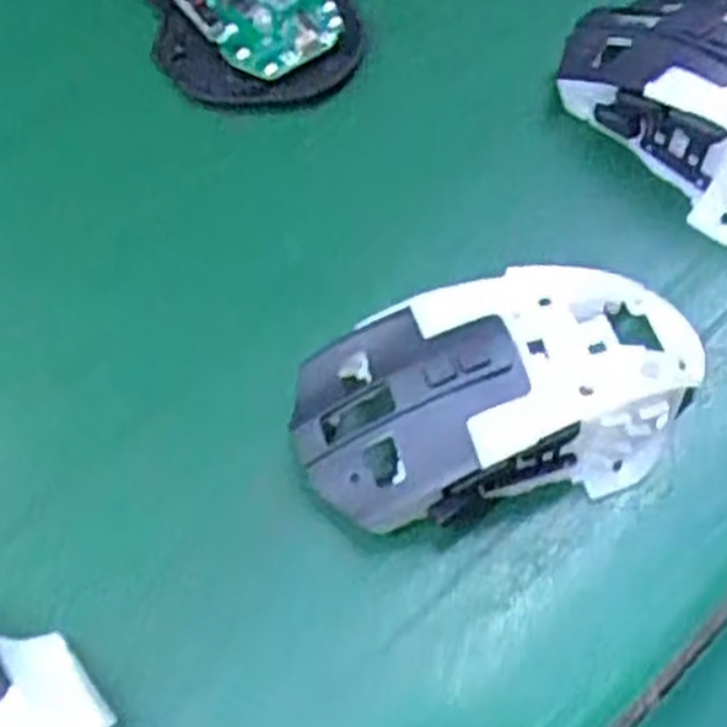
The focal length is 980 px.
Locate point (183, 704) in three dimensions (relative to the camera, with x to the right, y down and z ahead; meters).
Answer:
(-0.048, 0.090, 0.259)

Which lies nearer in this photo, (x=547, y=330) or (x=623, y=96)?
(x=547, y=330)

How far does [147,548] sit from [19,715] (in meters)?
0.07

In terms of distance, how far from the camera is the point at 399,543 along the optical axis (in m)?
0.27

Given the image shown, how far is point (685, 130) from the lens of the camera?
0.996 feet

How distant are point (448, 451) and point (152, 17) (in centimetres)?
22.1

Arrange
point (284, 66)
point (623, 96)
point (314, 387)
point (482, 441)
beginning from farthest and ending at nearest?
point (284, 66) > point (623, 96) > point (314, 387) > point (482, 441)

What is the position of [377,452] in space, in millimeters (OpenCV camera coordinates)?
(4, 24, 260)

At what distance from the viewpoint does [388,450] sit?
0.849 ft

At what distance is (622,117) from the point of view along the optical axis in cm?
31.8

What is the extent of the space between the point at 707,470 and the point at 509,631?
73 mm

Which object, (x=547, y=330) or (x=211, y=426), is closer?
(x=547, y=330)

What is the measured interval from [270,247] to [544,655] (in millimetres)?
158

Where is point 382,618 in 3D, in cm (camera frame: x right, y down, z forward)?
(0.5, 6.9, 26.5)

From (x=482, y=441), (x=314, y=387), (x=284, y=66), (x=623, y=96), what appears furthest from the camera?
(x=284, y=66)

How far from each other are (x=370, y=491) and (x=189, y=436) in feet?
0.25

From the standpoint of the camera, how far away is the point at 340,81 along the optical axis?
355 mm

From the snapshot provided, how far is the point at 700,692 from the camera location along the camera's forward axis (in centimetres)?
24.8

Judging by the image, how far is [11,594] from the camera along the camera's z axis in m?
0.28

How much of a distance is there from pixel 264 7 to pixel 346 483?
0.634 ft

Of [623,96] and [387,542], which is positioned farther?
[623,96]

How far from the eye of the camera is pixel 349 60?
1.180ft

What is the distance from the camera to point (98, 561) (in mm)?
288
